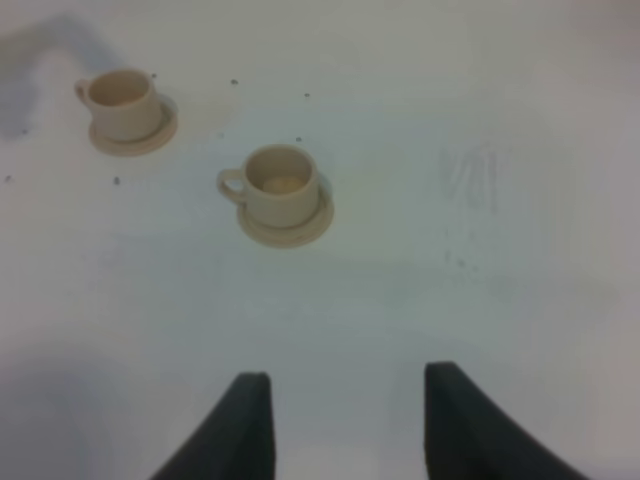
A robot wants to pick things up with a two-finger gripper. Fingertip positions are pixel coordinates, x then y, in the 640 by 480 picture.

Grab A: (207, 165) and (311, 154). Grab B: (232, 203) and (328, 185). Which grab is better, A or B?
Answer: B

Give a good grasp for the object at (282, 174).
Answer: [[236, 213], [323, 176]]

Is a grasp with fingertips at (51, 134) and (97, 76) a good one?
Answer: No

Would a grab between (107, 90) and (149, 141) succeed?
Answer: Yes

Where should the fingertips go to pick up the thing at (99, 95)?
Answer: [[80, 126], [172, 103]]

